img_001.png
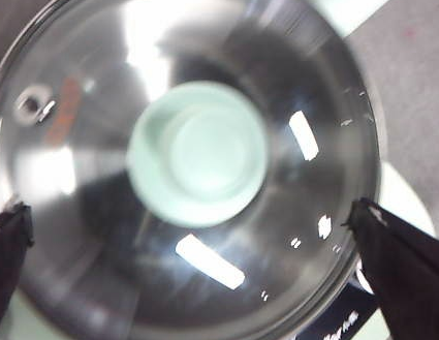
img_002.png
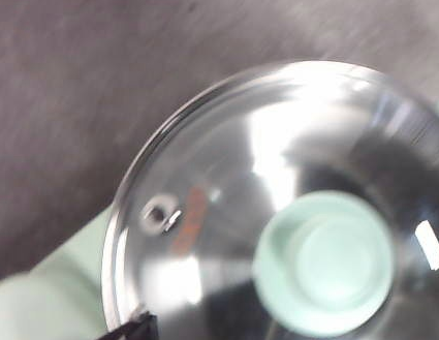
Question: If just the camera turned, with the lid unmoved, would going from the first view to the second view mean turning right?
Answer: No.

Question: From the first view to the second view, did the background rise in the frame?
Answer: No.

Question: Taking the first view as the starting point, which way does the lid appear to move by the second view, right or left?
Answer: Right.

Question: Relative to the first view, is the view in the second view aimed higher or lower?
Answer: Higher.

